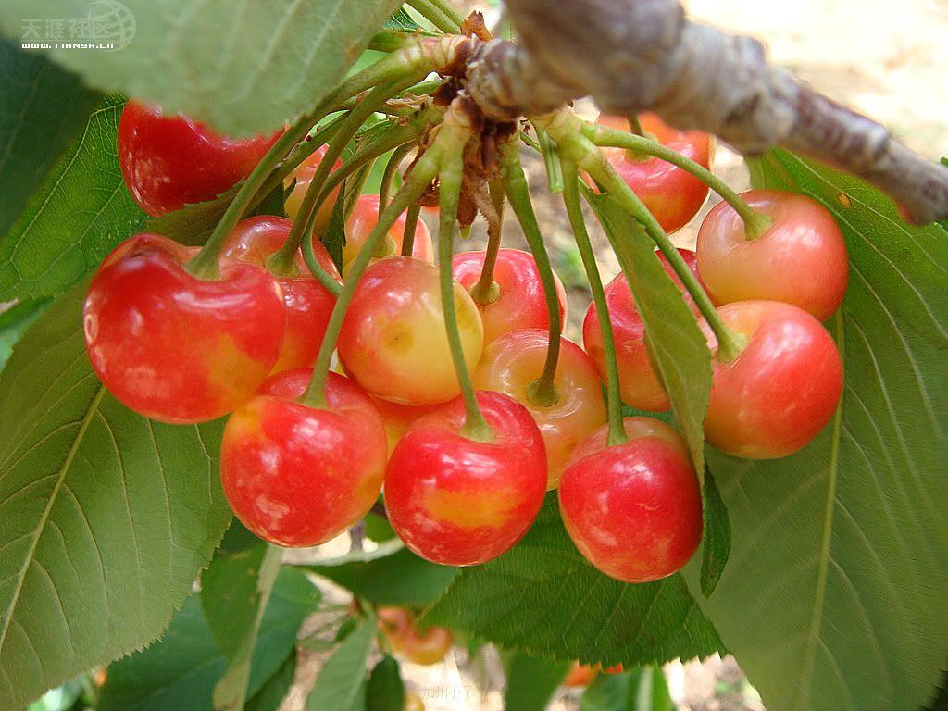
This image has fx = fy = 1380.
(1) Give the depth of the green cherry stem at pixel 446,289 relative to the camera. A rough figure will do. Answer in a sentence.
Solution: Relative to the camera, the green cherry stem at pixel 446,289 sits at a depth of 16 centimetres.
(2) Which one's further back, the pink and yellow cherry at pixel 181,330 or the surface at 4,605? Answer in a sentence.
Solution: Seen from the camera, of the pink and yellow cherry at pixel 181,330 and the surface at 4,605 the further one is the surface at 4,605.
